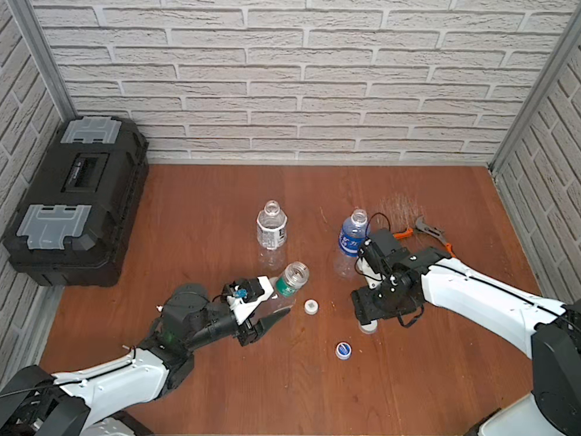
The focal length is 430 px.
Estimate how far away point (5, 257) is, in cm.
87.8
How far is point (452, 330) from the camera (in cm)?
92.2
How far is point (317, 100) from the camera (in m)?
1.12
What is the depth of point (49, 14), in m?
0.94
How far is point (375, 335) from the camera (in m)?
0.91
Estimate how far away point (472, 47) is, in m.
0.99
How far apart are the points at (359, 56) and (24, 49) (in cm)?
76.4
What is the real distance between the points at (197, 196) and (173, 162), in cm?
17.2
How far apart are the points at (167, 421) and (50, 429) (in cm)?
41.8
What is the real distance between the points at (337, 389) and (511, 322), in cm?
43.7
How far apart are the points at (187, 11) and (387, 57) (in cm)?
46.9
